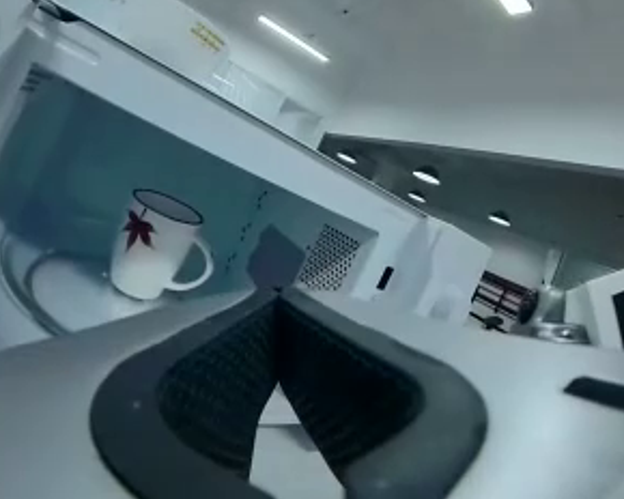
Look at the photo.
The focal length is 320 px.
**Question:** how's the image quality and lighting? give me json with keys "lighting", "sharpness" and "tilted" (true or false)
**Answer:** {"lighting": "cool, bluish indoor light", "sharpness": "a bit soft", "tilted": true}

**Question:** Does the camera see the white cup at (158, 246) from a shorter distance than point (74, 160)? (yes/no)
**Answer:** Yes

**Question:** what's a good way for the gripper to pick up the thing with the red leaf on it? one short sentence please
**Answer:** grip it gently by the handle or the rim and keep it upright in case there's something in it.

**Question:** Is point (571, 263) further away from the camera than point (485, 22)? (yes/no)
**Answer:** Yes

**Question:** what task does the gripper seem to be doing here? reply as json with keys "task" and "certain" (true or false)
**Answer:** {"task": "putting a mug into a microwave or taking it out", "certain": false}

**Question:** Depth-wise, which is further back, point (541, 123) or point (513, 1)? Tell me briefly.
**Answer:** Probably point (541, 123).

